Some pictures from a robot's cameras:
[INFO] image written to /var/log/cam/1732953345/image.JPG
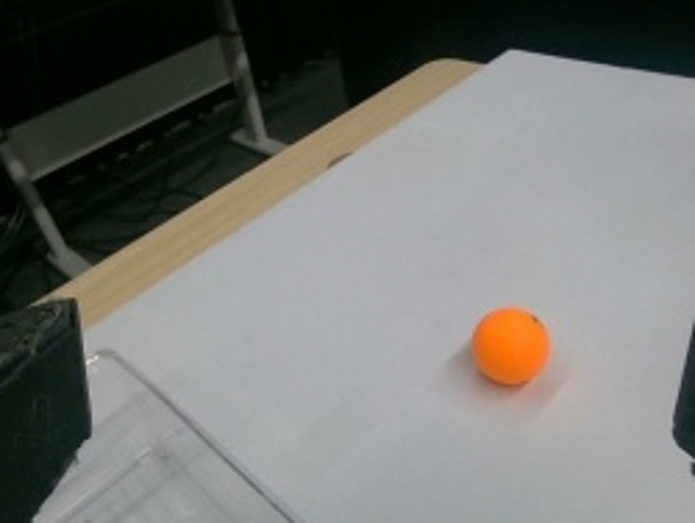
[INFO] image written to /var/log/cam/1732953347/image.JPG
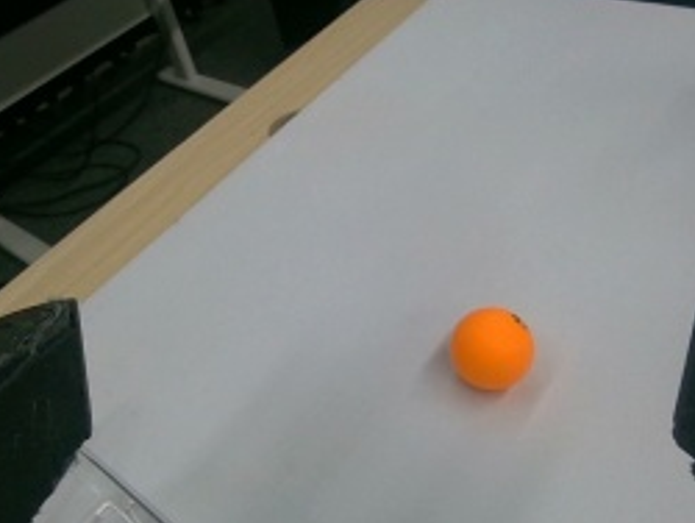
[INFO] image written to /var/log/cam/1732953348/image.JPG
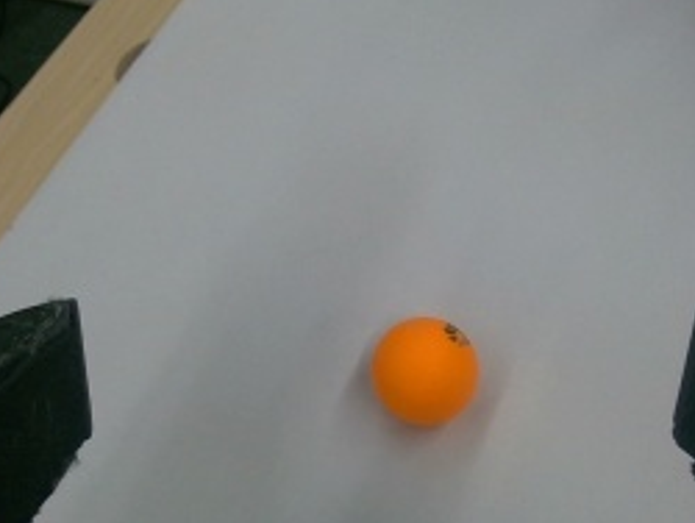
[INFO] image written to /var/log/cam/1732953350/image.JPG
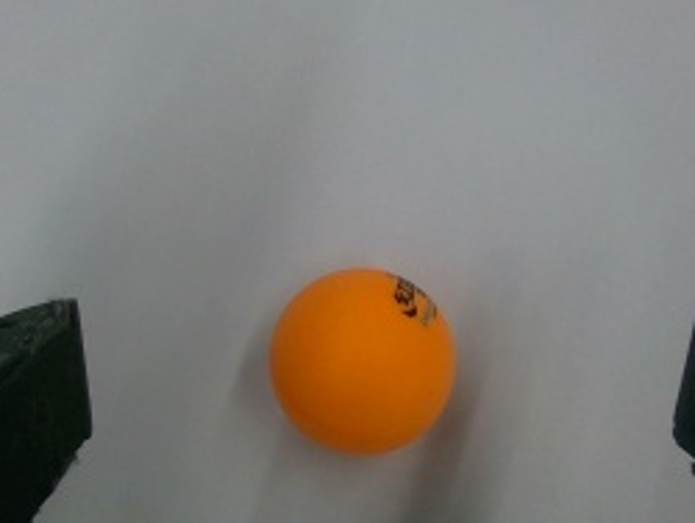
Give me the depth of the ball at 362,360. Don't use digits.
Five inches
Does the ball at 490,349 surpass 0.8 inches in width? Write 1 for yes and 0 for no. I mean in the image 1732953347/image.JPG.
1
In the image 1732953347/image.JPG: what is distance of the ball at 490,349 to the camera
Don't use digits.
Eleven inches
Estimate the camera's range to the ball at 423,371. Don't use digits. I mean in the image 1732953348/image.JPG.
Nine inches
